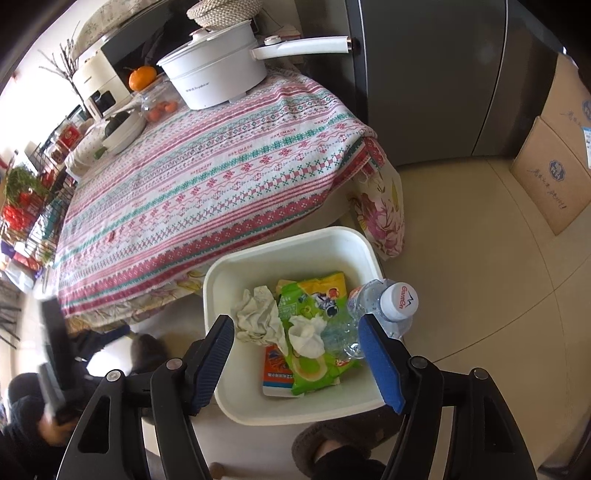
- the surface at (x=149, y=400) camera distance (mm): 60
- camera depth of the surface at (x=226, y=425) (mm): 435
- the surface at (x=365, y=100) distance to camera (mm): 386
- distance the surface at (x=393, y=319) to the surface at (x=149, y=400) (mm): 179
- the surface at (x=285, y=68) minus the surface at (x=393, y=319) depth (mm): 313
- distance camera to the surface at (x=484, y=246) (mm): 471
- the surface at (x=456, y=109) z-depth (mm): 381
